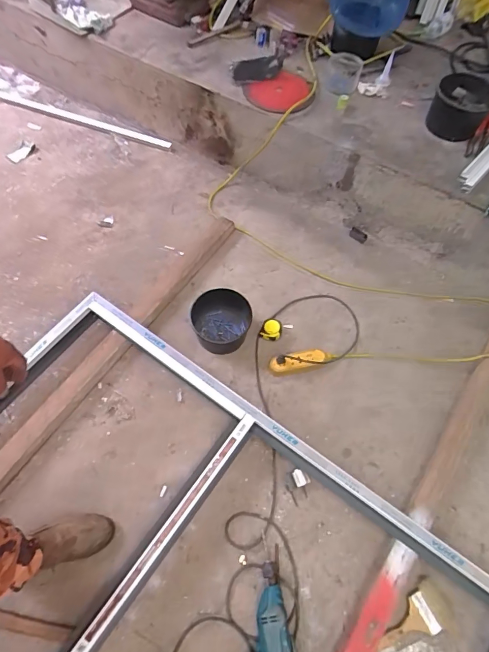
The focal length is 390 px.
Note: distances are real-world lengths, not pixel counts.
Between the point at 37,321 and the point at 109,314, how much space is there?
283 millimetres

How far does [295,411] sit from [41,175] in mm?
1346

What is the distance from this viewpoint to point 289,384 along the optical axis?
1.123m

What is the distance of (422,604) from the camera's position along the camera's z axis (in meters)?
0.868

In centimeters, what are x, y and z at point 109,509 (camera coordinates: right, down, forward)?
(-34.1, 46.4, 99.5)

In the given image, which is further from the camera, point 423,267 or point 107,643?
point 423,267

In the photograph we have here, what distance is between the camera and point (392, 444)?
1023 mm

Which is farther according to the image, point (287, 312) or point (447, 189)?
point (287, 312)

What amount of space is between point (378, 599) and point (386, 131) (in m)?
1.171

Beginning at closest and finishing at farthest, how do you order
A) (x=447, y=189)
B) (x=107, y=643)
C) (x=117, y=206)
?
(x=107, y=643), (x=447, y=189), (x=117, y=206)

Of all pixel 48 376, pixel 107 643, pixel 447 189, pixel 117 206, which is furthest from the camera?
pixel 117 206

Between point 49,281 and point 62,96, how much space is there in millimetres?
1133

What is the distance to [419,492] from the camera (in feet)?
3.204

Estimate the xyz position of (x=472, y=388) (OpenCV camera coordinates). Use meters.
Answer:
(0.612, 0.168, 1.056)

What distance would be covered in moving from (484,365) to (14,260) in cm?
150.3

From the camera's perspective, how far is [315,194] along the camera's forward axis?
1.313 m

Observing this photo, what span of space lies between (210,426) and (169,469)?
0.492 ft

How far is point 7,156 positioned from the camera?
1630mm

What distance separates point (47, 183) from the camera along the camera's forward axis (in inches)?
60.60

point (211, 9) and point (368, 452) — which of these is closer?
point (368, 452)

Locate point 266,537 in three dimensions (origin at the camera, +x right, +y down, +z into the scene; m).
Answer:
(0.053, 0.510, 0.947)

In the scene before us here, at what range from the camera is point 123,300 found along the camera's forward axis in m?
1.260

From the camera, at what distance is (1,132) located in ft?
5.700
